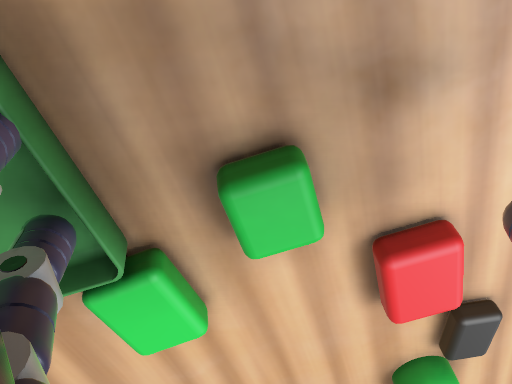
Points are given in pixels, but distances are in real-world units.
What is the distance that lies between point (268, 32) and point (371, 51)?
0.052 m

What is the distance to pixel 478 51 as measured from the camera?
0.222 m

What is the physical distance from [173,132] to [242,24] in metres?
0.065

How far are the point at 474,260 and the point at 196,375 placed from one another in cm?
24.3

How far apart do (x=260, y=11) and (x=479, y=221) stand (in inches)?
8.23

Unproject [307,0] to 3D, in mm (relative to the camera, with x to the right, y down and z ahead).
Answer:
(23, -85, 196)

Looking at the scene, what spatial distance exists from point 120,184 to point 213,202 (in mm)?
54

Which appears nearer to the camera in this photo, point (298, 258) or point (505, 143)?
point (505, 143)

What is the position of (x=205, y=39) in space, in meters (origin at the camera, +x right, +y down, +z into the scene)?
(-0.023, -0.070, 0.201)

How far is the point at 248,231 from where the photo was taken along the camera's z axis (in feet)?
0.789

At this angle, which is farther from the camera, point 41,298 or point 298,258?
point 298,258

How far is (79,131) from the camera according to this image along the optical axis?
22.2cm

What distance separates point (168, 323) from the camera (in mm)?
282

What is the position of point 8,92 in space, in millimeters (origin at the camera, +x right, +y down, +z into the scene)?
(-105, -42, 187)

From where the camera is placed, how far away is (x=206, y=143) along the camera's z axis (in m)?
0.235

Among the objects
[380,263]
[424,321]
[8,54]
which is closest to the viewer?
[8,54]

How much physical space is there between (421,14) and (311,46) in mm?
53

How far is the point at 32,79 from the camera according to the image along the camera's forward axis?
20.3 cm

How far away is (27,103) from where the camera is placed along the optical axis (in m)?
0.200

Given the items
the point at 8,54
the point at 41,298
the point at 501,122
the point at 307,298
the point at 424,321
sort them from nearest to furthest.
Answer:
the point at 41,298, the point at 8,54, the point at 501,122, the point at 307,298, the point at 424,321

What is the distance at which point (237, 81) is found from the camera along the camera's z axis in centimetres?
21.6

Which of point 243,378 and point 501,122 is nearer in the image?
point 501,122

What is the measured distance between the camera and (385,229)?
0.964 feet
